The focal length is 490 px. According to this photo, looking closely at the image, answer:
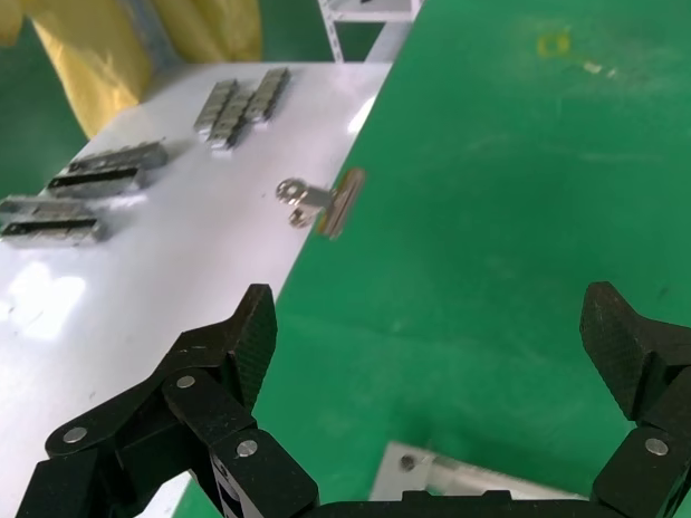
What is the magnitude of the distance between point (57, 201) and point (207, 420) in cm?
62.1

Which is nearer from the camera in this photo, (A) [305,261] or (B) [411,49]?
(A) [305,261]

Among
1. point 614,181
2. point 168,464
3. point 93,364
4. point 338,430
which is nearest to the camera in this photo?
point 168,464

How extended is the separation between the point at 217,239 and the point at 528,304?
1.190 ft

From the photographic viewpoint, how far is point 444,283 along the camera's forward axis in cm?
31.3

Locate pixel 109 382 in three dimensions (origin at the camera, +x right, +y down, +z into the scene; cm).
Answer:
(-21.4, 11.3, 46.3)

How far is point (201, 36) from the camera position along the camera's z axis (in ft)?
2.584

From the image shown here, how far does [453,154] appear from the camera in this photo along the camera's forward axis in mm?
391

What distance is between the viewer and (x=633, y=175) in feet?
1.114

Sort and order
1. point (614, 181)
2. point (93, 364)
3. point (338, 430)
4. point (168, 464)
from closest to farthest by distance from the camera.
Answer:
point (168, 464) → point (338, 430) → point (614, 181) → point (93, 364)

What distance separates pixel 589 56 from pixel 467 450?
39.2 centimetres

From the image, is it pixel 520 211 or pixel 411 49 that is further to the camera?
pixel 411 49

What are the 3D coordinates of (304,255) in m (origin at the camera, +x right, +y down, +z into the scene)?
(-0.029, -0.003, 0.353)

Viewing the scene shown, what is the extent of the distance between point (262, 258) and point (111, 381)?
179mm

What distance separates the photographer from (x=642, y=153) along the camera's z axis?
352 millimetres

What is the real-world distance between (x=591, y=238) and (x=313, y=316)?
192 millimetres

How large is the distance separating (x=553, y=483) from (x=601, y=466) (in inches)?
1.01

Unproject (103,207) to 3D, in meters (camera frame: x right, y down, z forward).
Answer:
(-0.294, -0.063, 0.625)

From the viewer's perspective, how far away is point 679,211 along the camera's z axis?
1.021ft

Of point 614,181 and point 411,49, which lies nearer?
point 614,181

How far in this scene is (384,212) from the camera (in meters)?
0.365

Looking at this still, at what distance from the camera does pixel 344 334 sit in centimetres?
30.5

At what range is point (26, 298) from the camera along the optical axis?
1.826 feet
